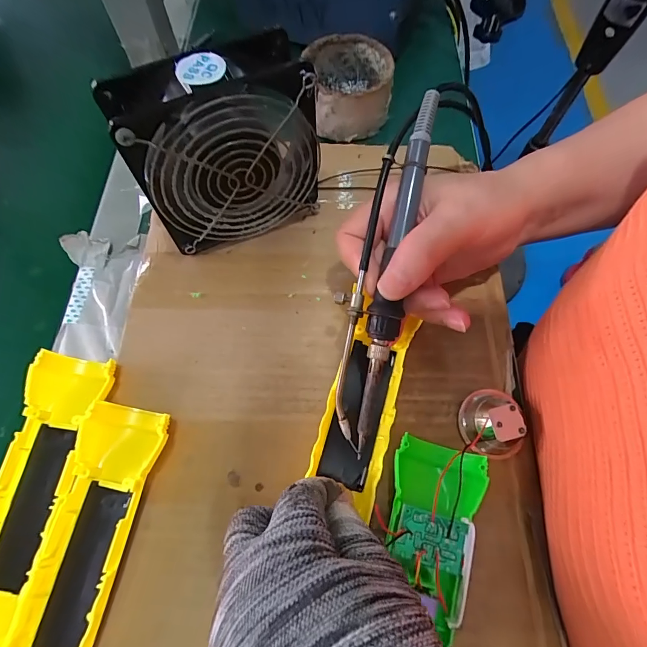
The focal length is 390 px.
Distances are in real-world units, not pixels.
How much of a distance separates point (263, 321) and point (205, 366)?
0.173 feet

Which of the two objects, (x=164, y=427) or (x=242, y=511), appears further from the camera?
(x=164, y=427)

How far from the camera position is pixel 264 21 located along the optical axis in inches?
16.67

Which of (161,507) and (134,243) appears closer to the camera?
(161,507)

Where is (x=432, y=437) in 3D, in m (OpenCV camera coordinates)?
(0.072, 0.075, 0.255)

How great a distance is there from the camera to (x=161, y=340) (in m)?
0.28

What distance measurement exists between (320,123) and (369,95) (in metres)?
0.05

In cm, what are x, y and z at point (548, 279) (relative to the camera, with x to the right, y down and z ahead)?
(32.8, -6.4, 56.2)

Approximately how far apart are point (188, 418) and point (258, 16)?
1.429 ft

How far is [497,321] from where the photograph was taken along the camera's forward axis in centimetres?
28.9

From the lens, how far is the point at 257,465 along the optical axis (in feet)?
0.81

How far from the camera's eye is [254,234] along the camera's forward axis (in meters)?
0.31

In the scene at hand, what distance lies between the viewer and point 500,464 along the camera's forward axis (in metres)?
0.24

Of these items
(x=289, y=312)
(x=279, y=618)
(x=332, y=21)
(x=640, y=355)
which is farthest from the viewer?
(x=332, y=21)

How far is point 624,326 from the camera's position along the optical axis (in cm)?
19.0

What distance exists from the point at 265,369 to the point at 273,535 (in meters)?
0.13

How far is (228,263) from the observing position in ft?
1.01

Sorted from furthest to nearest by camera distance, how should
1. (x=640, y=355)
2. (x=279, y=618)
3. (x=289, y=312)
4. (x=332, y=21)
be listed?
(x=332, y=21), (x=289, y=312), (x=640, y=355), (x=279, y=618)

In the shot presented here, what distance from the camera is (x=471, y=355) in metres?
0.28

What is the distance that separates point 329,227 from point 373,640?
0.27 meters

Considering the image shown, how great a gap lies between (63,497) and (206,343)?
0.12 metres

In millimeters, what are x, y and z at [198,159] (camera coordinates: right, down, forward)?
(-77, -100, 235)

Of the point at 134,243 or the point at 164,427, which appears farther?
the point at 134,243
